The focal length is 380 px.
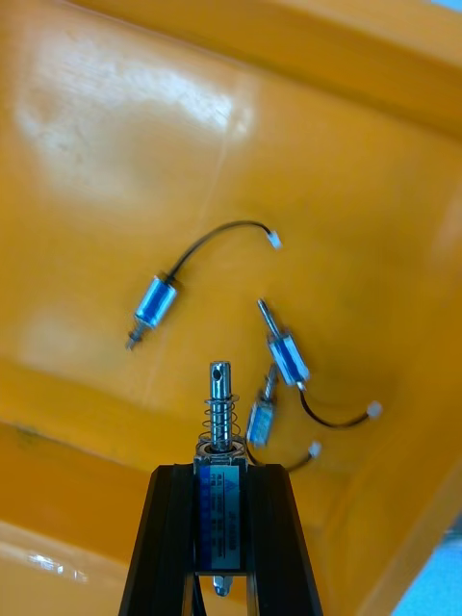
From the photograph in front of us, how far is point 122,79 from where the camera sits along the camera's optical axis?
20.2 centimetres

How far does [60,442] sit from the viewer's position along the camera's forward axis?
274 mm

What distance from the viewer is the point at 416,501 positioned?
0.629 ft

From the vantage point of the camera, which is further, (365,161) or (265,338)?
(265,338)

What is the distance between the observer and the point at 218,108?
0.663 feet

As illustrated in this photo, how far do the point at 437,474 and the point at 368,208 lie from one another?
141 millimetres

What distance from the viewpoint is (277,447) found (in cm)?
25.8

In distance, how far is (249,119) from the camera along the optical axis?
20.2 cm

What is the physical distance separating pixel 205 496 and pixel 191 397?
6.40 inches

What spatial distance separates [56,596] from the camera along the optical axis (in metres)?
0.230

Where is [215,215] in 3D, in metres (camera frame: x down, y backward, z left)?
(-0.048, -0.218, 0.004)

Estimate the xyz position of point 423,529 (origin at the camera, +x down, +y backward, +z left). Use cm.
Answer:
(11.6, -18.7, -10.1)

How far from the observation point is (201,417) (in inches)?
10.13

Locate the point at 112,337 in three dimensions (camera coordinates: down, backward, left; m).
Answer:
(0.025, -0.247, 0.072)

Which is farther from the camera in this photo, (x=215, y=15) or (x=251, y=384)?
(x=251, y=384)

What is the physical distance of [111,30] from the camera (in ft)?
0.644

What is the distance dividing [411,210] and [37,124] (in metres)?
0.215

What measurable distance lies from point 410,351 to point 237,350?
0.346 ft

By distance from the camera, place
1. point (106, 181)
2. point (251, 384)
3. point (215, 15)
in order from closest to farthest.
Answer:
1. point (215, 15)
2. point (106, 181)
3. point (251, 384)

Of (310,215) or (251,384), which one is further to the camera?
(251,384)

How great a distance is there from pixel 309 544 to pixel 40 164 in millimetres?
308

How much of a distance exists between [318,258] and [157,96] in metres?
0.126

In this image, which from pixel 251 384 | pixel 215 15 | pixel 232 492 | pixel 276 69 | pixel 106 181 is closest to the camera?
pixel 232 492
